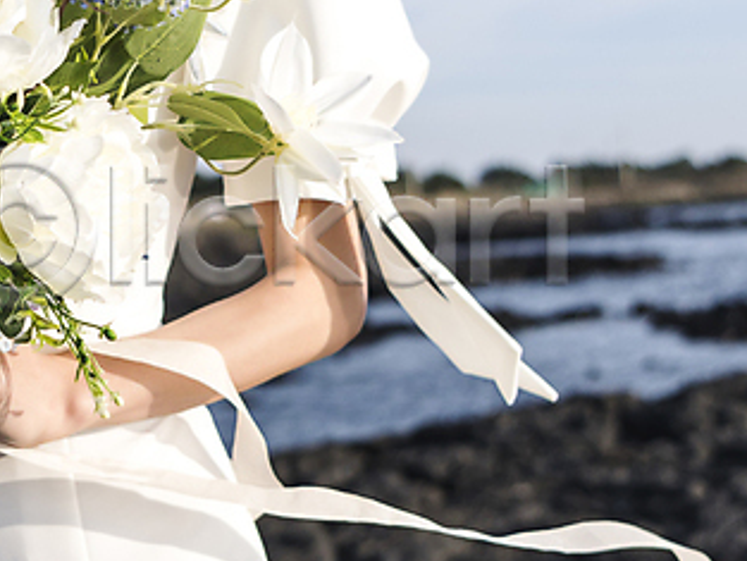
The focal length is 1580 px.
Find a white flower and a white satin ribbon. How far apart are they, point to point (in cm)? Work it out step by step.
White flower: pixel (311, 120), depth ≈ 99.8 cm
White satin ribbon: pixel (344, 502), depth ≈ 110.4 cm
Difference across the image ≈ 26.1 cm
Depth difference = 110.4 - 99.8 = 10.6 cm
Straight-line distance = √(difference across the image² + depth difference²) = √(26.1² + 10.6²) = 28.2 cm
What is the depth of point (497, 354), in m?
1.136
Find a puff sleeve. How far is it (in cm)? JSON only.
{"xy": [378, 94], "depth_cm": 108.5}
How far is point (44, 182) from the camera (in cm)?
88.3
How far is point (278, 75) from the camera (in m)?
1.000
